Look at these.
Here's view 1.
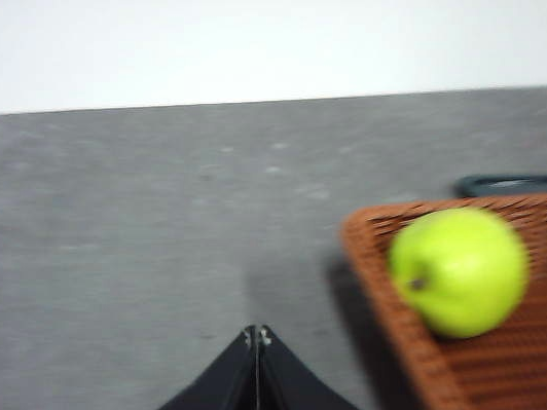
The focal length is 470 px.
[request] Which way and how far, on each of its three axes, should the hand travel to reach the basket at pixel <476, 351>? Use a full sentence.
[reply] The displacement from the fingertips to the basket at pixel <476, 351> in the end-effector frame is 13 centimetres to the right, 8 centimetres down and 12 centimetres forward.
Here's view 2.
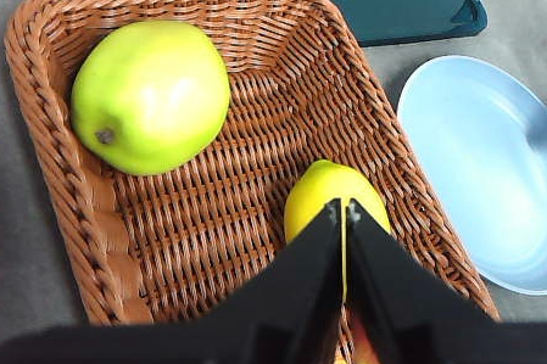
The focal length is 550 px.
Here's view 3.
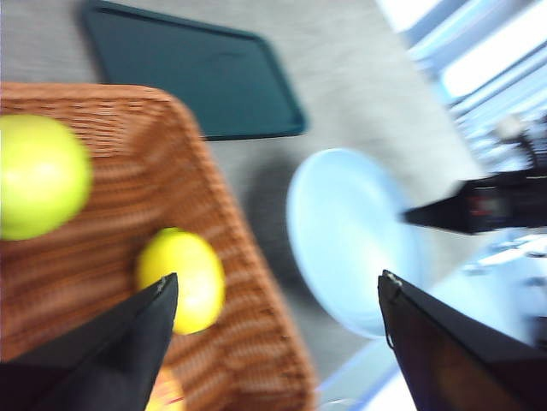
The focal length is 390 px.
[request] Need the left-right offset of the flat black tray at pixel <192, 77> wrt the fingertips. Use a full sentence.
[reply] The arm's lateral step to align the jaws with the flat black tray at pixel <192, 77> is 10 centimetres to the left.
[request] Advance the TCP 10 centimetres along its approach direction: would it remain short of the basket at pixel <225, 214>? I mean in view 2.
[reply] Yes.
